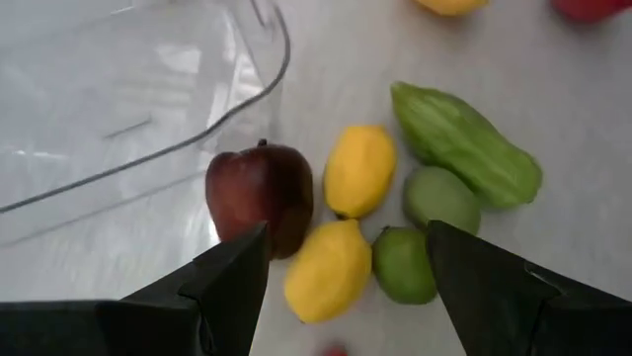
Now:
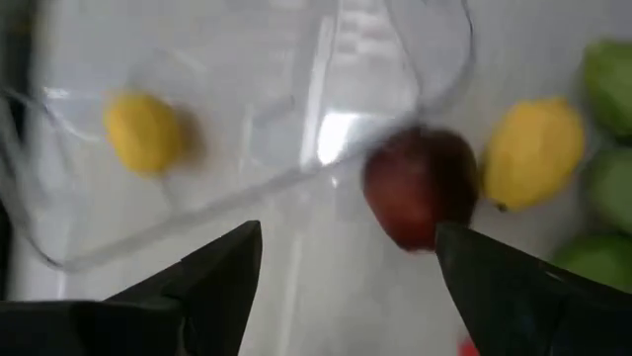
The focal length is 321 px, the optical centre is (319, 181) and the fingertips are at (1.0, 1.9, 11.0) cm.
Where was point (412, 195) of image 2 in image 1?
[248, 197]
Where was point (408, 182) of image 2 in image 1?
[245, 185]
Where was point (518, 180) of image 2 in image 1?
[349, 188]
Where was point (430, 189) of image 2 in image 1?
[267, 191]
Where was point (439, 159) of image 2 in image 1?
[276, 166]
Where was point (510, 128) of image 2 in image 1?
[341, 146]
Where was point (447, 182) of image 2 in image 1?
[284, 186]
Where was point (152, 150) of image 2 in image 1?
out of view
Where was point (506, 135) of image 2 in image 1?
[338, 152]
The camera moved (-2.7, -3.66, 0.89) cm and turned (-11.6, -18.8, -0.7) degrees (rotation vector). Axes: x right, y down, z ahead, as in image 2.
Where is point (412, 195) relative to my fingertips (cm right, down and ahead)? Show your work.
In image 1: (248, 197)
Lens distortion: small
Without the rotation = (248, 197) rotated by (11.6, 18.8, 0.7) degrees = (355, 131)
Shift in y = 131 - 195 = -64 px
Pixels from centre = 131 - 181 = -50 px
Depth = (focal length * move down - pixels from centre * move ahead) / shift = (321 * (-3.66) - (-50) * 0.89) / (-64) = (-1174.86 - (-44.5)) / (-64) = -1130.36 / (-64) = 17.7 cm
Right of the camera = (x - centre x) * depth / focal length = (412 - 319) * 17.7 / 321 = 5.1 cm
Down from the camera = (y - centre y) * depth / focal length = (195 - 181) * 17.7 / 321 = 0.8 cm
From the fingertips = (right, down, depth) - fingertips = (5.1, 0.8, 17.7) - (1.0, 1.9, 11.0) = (4.1, -1.1, 6.7) cm
If I closed now, would that point be between the fingertips? no
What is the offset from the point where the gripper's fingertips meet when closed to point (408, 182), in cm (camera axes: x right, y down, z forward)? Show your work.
In image 1: (245, 185)
Lens distortion: small
Without the rotation = (245, 185) rotated by (11.6, 18.8, 0.7) degrees = (352, 119)
Shift in y = 119 - 182 = -63 px
Pixels from centre = 119 - 181 = -62 px
Depth = (focal length * move down - pixels from centre * move ahead) / shift = (321 * (-3.66) - (-62) * 0.89) / (-63) = (-1174.86 - (-55.18)) / (-63) = -1119.68 / (-63) = 17.8 cm
Right of the camera = (x - centre x) * depth / focal length = (408 - 319) * 17.8 / 321 = 4.9 cm
Down from the camera = (y - centre y) * depth / focal length = (182 - 181) * 17.8 / 321 = 0.1 cm
From the fingertips = (right, down, depth) - fingertips = (4.9, 0.1, 17.8) - (1.0, 1.9, 11.0) = (3.9, -1.8, 6.8) cm
If I closed now, would that point be between the fingertips? no
